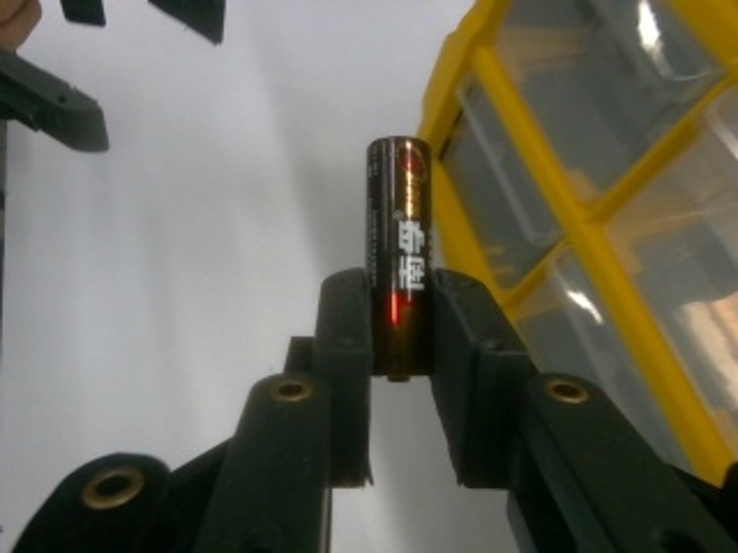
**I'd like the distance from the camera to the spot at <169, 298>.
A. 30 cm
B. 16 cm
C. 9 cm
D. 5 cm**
A

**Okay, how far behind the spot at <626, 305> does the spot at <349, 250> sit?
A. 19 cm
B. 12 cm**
B

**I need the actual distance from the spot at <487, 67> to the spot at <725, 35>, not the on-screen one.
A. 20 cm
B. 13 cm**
B

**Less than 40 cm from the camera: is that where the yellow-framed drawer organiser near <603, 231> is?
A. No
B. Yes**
B

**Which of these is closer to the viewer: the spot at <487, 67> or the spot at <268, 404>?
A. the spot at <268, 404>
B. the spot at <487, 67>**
A

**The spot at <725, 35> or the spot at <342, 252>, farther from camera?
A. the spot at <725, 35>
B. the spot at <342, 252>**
B

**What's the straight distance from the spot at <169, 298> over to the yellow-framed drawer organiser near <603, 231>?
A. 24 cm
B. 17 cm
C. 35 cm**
A

